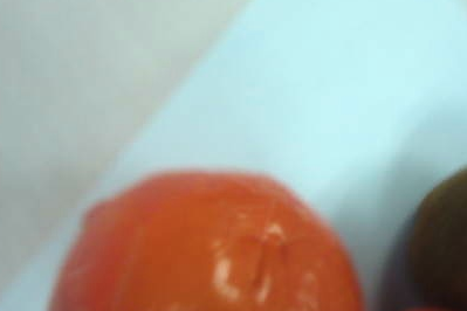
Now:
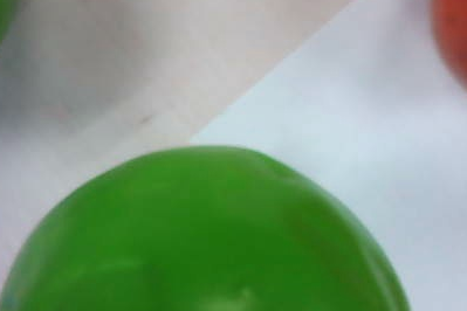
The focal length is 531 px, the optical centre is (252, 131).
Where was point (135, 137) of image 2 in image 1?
out of view
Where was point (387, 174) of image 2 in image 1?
out of view
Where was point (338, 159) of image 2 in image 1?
out of view
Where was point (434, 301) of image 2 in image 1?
out of view
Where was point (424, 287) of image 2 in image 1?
out of view
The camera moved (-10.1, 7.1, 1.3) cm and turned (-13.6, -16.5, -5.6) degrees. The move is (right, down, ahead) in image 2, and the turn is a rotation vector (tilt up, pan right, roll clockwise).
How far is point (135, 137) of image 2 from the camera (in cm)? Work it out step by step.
Same point in image 1: out of view, so can't triangulate
Estimated depth ≈ 17.5 cm
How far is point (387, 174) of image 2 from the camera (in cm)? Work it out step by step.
Same point in image 1: out of view, so can't triangulate
Estimated depth ≈ 18.1 cm
